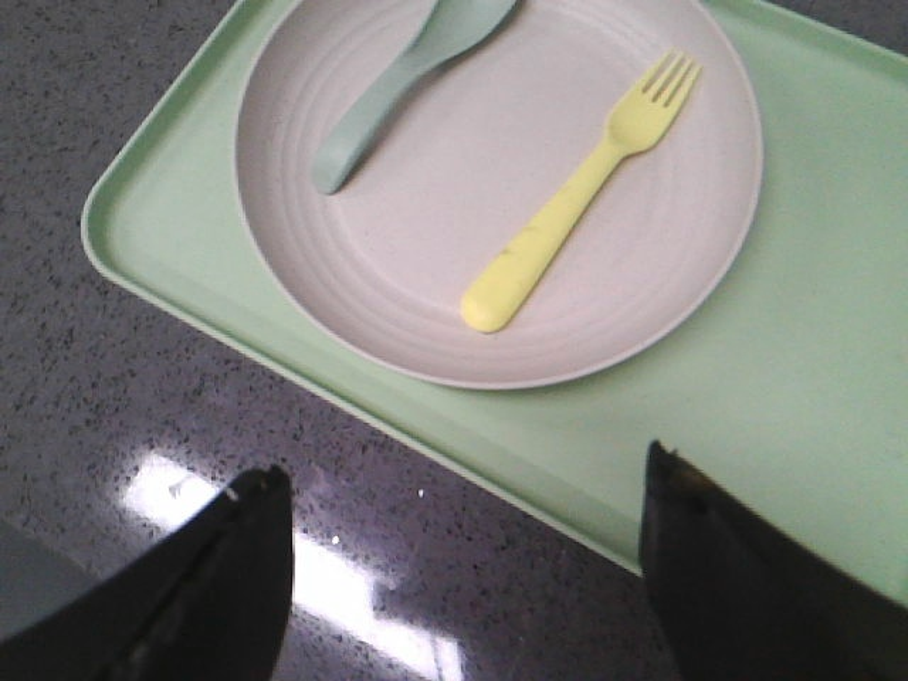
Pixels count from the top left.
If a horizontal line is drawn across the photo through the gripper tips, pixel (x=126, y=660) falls below it.
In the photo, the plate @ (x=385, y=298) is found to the left of the gripper.
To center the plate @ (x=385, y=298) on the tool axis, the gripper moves 3.3 cm left and 2.6 cm down.
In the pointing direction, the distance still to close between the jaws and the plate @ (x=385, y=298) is 19.2 cm.
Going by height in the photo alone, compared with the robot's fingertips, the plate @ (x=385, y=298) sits higher.
